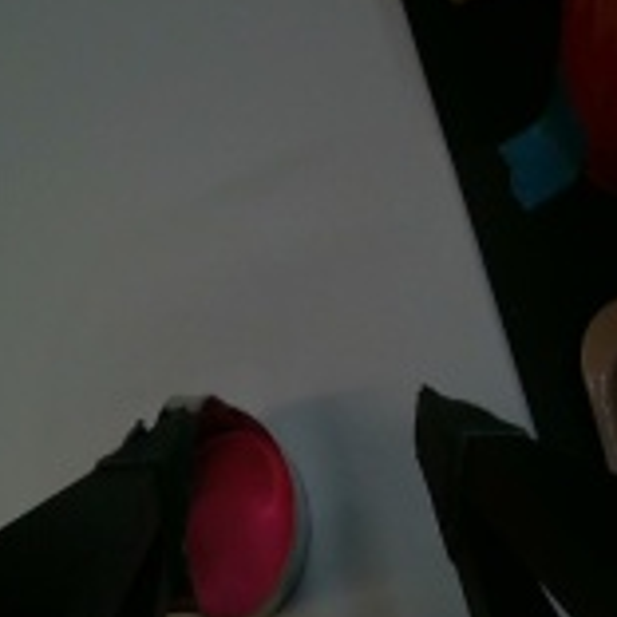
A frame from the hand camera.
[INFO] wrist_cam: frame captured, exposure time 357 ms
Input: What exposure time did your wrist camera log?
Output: 357 ms
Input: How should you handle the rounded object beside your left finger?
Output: Grip it gently around its sides.
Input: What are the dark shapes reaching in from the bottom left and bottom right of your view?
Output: They appear to be the two fingers of your own gripper.
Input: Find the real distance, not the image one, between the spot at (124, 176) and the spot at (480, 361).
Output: 162 mm
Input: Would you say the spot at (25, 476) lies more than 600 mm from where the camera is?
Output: nope
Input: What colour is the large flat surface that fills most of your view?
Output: It is white or pale grey, looking dim in the low light.
